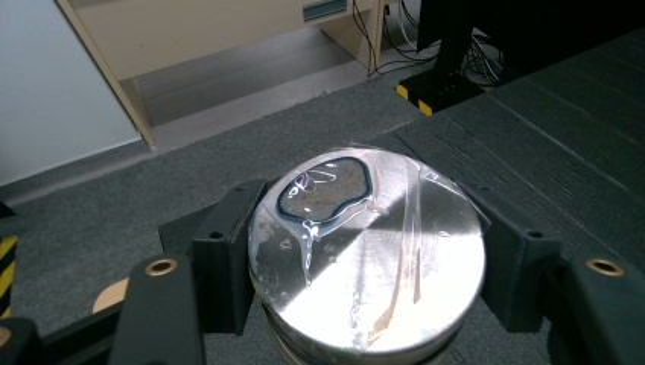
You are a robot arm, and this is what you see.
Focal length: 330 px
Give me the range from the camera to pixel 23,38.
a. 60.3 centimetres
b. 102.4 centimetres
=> b. 102.4 centimetres
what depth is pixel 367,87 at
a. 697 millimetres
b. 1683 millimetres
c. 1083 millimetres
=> b. 1683 millimetres
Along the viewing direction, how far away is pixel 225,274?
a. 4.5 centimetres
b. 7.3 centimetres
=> b. 7.3 centimetres
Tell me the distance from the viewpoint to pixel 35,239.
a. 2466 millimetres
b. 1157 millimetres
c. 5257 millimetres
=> b. 1157 millimetres
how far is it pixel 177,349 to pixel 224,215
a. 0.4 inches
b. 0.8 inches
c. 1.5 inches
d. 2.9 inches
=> c. 1.5 inches
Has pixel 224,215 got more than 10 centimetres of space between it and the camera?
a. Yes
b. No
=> b. No
